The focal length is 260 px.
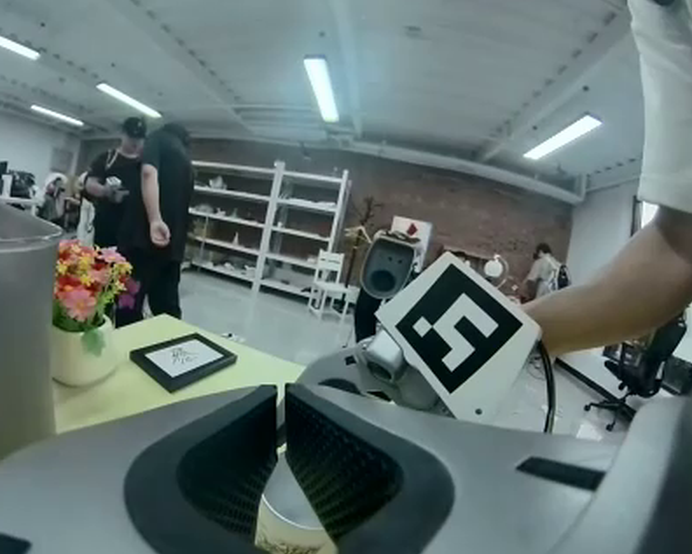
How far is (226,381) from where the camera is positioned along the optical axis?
1.328 feet

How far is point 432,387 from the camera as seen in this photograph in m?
0.149

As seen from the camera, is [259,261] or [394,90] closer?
[394,90]

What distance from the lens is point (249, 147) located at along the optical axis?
13.889ft

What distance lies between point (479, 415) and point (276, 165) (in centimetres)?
406.4

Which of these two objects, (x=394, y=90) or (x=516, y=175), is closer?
(x=394, y=90)

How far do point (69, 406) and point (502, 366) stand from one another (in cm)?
43.7

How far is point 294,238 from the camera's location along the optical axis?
4.274 m

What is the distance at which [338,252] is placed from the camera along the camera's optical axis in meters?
4.139

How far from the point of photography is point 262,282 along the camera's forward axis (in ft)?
12.929

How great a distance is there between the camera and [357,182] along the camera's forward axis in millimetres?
4218

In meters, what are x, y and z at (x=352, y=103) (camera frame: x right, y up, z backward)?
(0.158, 2.109, -2.911)

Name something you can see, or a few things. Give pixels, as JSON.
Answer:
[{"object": "cup", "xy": [292, 539]}]

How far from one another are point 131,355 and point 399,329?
1.375ft

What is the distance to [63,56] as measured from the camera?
1542 millimetres

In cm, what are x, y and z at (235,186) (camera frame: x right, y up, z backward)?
(-189.9, 160.1, -416.8)

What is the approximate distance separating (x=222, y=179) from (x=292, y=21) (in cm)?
301.2
